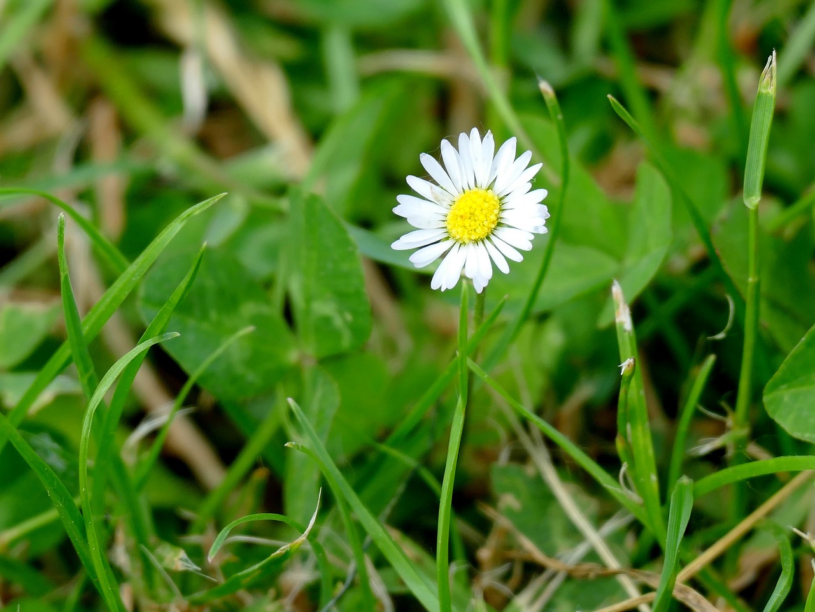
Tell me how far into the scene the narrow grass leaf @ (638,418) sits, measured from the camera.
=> It's 0.145 m away.
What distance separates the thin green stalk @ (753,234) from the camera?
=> About 0.144 m.
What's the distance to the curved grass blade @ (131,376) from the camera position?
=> Maybe 0.147 m.
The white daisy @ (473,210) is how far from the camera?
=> Depth: 0.145 m.
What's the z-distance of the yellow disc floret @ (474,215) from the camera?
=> It's about 0.145 m away.
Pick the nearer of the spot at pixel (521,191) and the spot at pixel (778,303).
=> The spot at pixel (521,191) is the nearer one.
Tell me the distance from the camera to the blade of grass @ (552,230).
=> Roughly 0.152 m.
